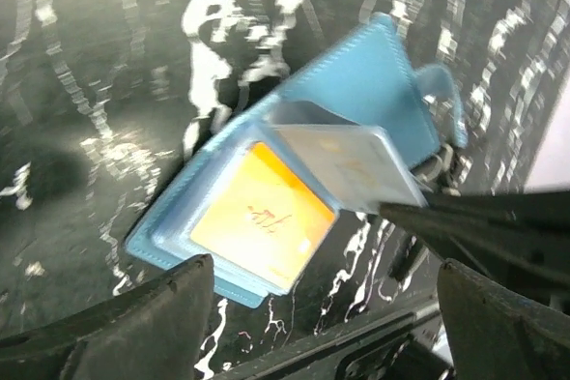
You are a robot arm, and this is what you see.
<question>Toward which side of the frame must the light blue card holder at x=359, y=82 be moved to get to the orange-gold credit card? Say left or right.</question>
<answer>left</answer>
<question>In this photo, which way must the orange-gold credit card travel vertically to reach the light blue card holder at x=359, y=82: up or down?</question>
<answer>up</answer>
